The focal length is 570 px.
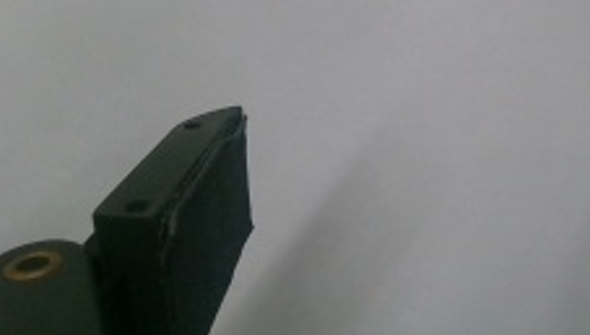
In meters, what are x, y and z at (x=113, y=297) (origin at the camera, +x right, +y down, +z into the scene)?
(-0.022, 0.016, 0.074)

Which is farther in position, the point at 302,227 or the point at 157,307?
the point at 302,227

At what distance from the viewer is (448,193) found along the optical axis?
16.0 centimetres

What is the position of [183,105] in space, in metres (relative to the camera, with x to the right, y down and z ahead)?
(-0.031, -0.018, 0.165)

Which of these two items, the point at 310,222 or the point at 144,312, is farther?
the point at 310,222

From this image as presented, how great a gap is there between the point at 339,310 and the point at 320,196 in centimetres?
3.1

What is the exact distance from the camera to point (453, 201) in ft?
0.52

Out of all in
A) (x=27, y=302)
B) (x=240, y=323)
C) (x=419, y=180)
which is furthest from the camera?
(x=419, y=180)

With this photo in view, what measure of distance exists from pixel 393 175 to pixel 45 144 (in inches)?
3.67

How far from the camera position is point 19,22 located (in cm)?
17.3

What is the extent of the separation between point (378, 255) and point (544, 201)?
5.5cm

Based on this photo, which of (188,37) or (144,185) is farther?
(188,37)

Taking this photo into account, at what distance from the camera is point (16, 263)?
0.244 feet

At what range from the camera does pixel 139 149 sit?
0.520 ft

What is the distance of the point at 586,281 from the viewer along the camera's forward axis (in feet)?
0.50

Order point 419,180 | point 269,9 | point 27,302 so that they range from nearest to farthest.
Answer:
point 27,302, point 419,180, point 269,9

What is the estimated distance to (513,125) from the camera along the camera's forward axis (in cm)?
17.2

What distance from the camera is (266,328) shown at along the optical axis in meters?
0.14

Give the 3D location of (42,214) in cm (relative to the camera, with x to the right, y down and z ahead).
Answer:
(-6.1, 1.1, 14.9)

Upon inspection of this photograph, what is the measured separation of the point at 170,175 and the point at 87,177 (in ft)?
0.26

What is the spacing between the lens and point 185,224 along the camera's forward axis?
3.07 inches

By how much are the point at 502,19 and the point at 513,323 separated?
107 mm
